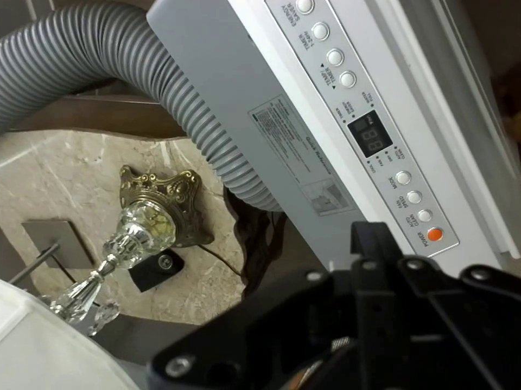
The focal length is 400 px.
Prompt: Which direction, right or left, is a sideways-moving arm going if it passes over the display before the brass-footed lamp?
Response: left

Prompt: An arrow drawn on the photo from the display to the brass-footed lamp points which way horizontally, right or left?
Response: left

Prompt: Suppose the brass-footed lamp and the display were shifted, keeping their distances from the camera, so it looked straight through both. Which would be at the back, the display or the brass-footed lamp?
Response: the brass-footed lamp

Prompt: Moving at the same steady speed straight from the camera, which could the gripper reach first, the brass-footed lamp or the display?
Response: the display

